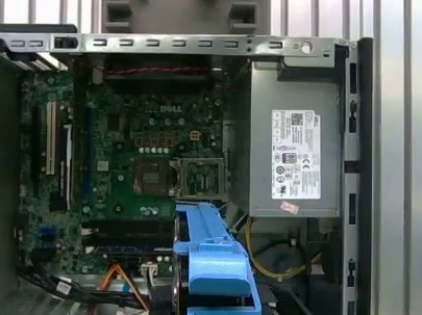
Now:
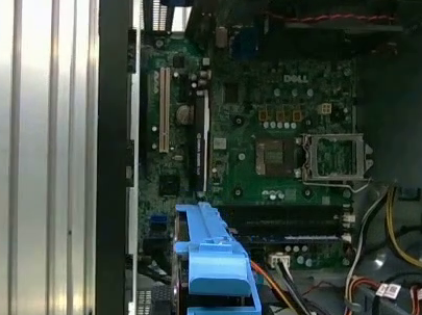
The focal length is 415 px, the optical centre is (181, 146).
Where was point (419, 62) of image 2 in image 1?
[243, 101]
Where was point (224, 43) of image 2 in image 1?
[100, 80]
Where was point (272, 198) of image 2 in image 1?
[147, 213]
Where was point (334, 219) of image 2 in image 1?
hidden
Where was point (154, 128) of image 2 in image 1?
[43, 153]
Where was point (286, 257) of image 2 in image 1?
[153, 266]
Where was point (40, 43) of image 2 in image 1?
out of view
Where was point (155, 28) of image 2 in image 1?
[42, 69]
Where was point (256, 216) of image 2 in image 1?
[133, 230]
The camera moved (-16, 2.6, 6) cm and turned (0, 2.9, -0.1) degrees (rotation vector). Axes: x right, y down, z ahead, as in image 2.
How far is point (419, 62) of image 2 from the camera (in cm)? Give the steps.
Same point in image 1: (243, 101)
Lens distortion: small
Corrected for the turn = (243, 101) rotated by (0, -2.9, 0.1) degrees = (222, 101)
Parallax in x = 222 − 419 = -197 px
Pixels from centre = 222 − 181 = 41 px
Depth = (focal length × move right − pixels from centre × move ahead) / parallax = (415 × (-16) − 41 × 6) / (-197) = (-6640 − 246) / (-197) = -6886 / (-197) = 35.0 cm
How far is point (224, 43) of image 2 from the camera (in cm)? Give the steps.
Same point in image 1: (100, 80)
Lens distortion: small
Corrected for the turn = (100, 80) rotated by (0, -2.9, 0.1) degrees = (78, 79)
Parallax in x = 78 − 224 = -146 px
Pixels from centre = 78 − 181 = -103 px
Depth = (focal length × move right − pixels from centre × move ahead) / parallax = (415 × (-16) − (-103) × 6) / (-146) = (-6640 − (-618)) / (-146) = -6022 / (-146) = 41.2 cm
